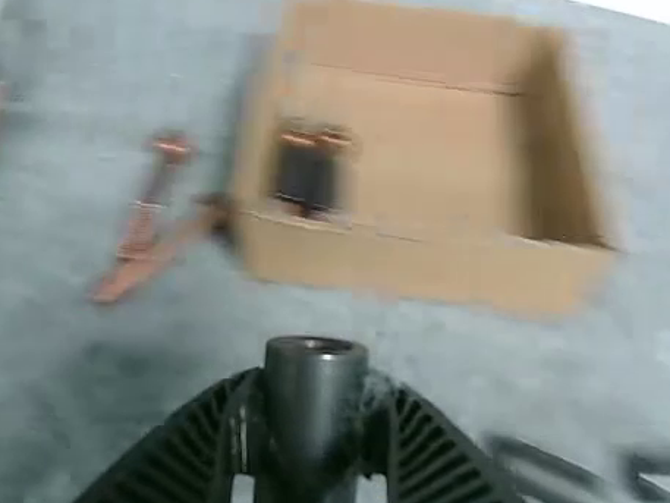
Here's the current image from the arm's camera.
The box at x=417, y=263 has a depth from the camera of 27.4 cm.
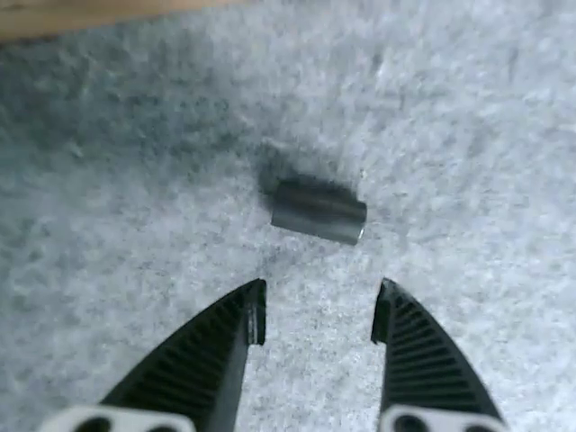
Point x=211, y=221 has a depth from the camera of 16.6 cm.
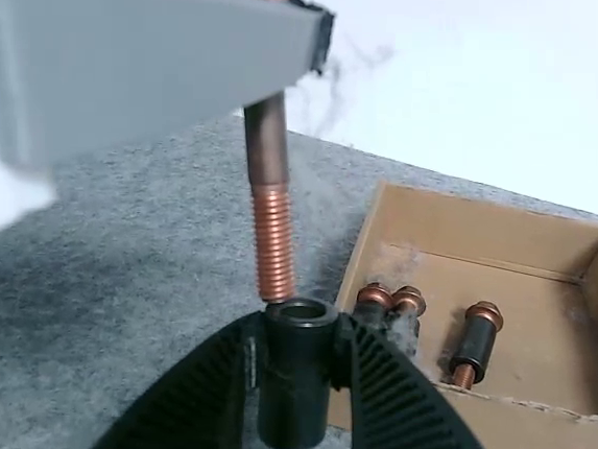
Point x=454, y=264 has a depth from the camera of 32.2 cm.
